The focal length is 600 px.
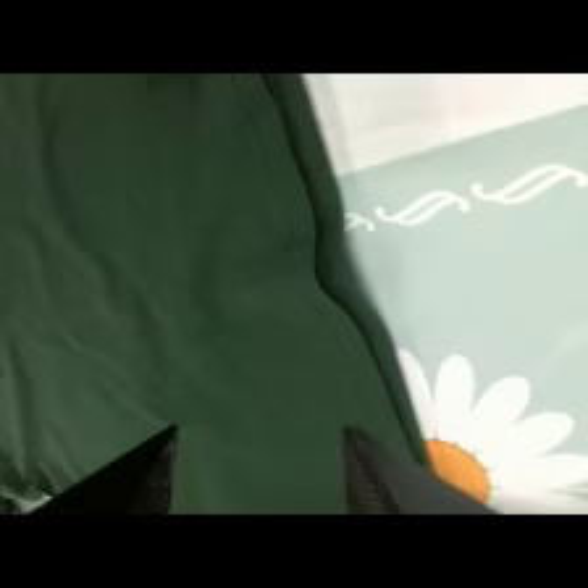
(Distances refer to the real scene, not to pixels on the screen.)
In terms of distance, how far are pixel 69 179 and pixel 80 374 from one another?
0.434 feet

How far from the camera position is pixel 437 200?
7.92 inches

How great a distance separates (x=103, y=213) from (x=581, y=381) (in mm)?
223

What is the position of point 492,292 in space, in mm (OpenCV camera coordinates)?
(80, -12, 205)

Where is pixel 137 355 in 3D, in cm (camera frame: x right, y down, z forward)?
(-6.6, 1.6, 33.9)

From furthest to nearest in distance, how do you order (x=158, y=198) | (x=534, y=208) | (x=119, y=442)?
(x=119, y=442), (x=158, y=198), (x=534, y=208)

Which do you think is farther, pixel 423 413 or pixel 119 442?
pixel 119 442

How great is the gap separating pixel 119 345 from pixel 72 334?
0.042 meters

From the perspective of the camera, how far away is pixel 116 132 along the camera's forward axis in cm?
27.1

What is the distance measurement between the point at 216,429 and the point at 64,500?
19.4 cm

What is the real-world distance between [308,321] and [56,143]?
0.507ft

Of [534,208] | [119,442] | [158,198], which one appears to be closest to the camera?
[534,208]

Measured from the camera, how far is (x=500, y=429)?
226 millimetres

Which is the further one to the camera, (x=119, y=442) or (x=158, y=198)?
(x=119, y=442)

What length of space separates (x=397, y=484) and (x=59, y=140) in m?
0.235

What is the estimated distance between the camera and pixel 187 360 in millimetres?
316

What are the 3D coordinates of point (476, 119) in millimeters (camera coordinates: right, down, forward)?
(67, -63, 183)

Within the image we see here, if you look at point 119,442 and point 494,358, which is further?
point 119,442

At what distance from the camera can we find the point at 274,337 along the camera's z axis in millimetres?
272

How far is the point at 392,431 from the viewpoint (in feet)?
0.843

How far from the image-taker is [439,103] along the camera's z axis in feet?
0.614

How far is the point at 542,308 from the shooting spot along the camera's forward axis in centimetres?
19.8

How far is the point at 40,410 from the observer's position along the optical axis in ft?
1.421
